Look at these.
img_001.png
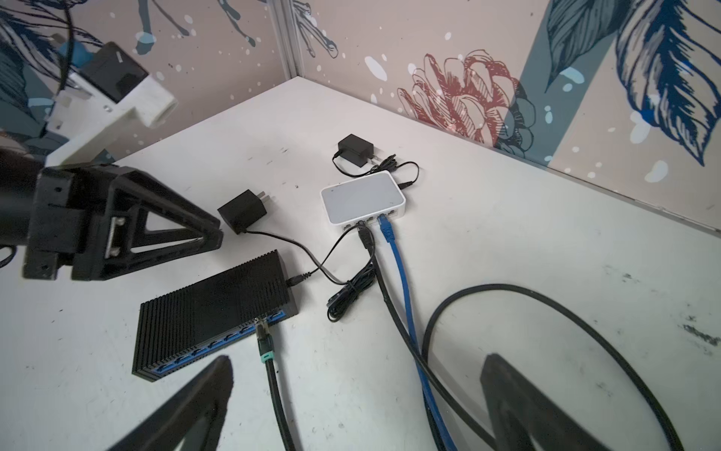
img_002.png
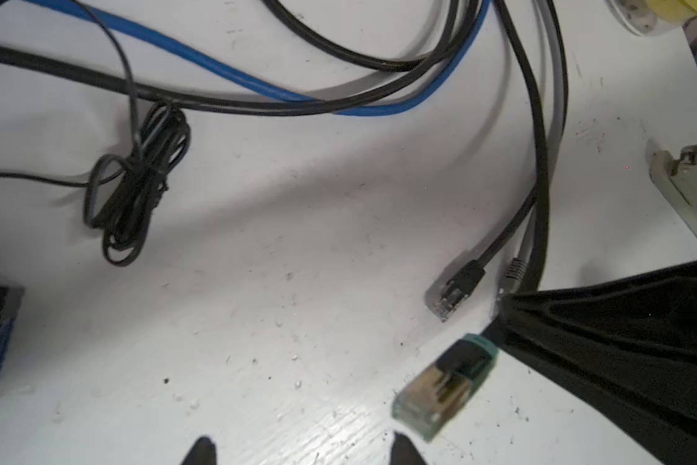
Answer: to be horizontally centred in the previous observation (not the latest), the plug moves right.
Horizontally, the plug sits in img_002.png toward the right.
